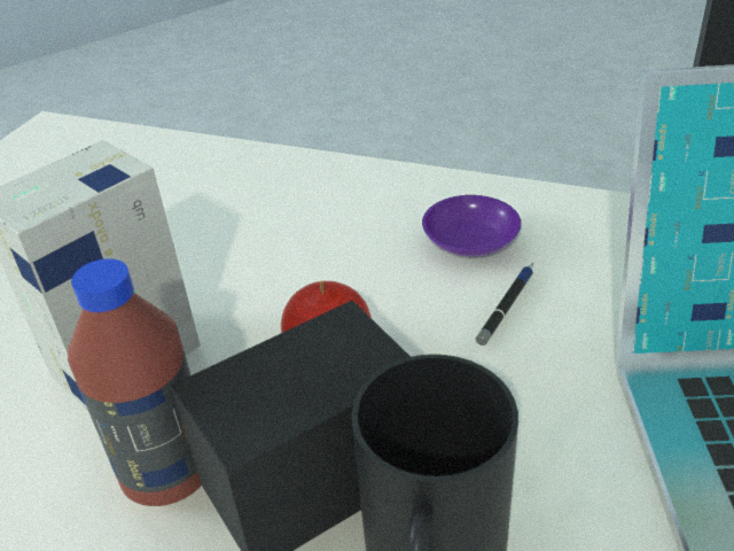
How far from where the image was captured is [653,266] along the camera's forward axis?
1.705ft

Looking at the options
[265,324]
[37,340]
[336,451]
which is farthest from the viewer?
[265,324]

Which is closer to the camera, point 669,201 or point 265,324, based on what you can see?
point 669,201

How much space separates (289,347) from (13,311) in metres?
0.318

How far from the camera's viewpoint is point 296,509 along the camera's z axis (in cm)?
44.7

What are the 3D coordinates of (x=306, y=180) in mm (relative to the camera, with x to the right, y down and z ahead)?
(-61, -96, 795)

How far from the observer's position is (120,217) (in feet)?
1.670

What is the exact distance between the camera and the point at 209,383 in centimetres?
44.7

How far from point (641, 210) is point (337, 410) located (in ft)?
0.777

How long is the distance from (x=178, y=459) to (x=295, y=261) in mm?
250

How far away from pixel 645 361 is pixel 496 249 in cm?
16.0

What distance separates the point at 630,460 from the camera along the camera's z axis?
50.4cm

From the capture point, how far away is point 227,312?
2.105ft

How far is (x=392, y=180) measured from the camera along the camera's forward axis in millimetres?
785

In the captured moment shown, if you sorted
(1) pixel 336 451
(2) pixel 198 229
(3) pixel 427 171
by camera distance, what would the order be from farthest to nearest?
(3) pixel 427 171
(2) pixel 198 229
(1) pixel 336 451

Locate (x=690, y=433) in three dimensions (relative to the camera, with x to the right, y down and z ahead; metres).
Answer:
(0.208, 0.101, 0.503)

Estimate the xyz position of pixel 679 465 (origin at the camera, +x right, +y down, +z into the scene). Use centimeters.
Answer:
(19.3, 11.7, 48.4)

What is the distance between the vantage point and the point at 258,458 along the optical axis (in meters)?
0.406

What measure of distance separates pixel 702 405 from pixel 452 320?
19.1 cm

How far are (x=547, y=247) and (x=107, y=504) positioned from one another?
16.12 inches

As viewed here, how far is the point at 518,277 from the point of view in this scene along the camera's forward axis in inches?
25.22

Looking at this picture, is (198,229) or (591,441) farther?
(198,229)
